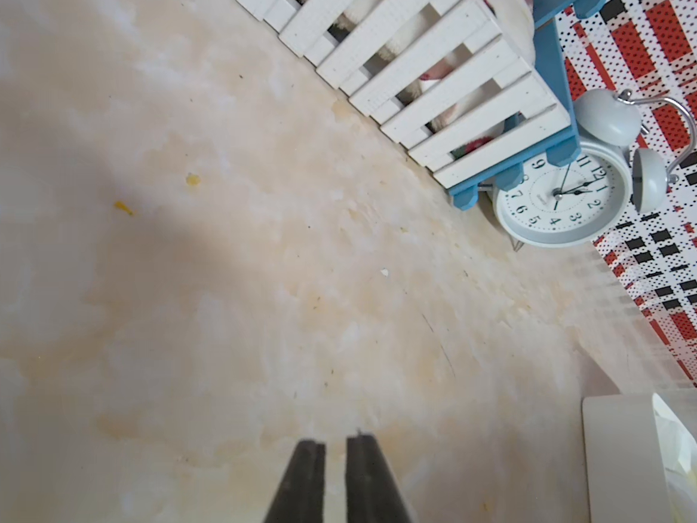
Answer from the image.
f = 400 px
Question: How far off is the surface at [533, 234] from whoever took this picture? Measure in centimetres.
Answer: It's 38.0 centimetres away.

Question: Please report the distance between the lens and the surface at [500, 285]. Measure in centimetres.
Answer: Maybe 37.1 centimetres.

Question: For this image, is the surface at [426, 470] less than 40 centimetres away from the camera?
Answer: Yep

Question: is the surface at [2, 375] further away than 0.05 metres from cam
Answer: Yep

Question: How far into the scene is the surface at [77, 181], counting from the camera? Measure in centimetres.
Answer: The surface at [77, 181] sits about 15.2 centimetres away.

